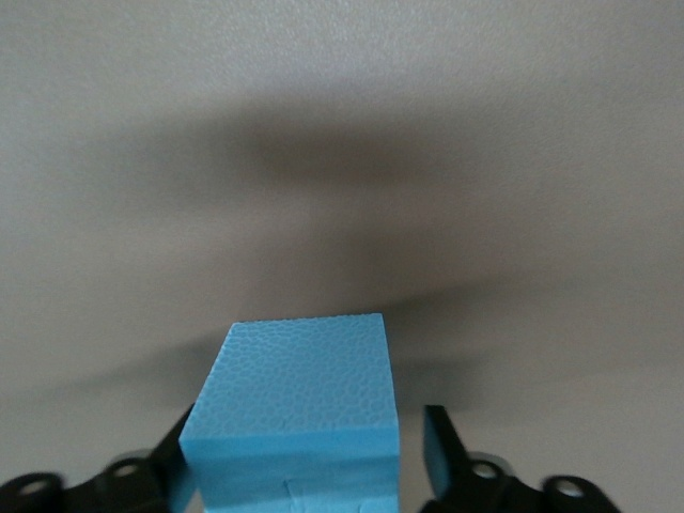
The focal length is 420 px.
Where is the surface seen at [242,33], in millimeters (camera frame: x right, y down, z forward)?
(-31, -69, 124)

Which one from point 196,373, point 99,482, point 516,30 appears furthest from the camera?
point 196,373

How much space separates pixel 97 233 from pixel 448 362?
146 millimetres

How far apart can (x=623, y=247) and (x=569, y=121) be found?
0.055 meters

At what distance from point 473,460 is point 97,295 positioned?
0.477ft

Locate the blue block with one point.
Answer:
(294, 412)

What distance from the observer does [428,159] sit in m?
0.141

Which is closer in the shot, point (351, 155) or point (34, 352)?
point (351, 155)

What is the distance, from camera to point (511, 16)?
12.4cm

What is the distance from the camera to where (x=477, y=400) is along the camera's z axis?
0.184 meters

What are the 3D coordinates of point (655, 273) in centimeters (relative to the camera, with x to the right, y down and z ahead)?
(12.1, 0.5, 16.0)

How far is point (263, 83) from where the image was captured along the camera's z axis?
130 mm

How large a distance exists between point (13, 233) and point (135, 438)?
0.103m

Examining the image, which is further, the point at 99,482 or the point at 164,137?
the point at 164,137

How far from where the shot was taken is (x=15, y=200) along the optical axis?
143 mm

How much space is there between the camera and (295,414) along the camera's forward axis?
0.384 feet

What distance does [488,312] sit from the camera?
16.6cm

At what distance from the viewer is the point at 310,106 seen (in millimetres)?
133
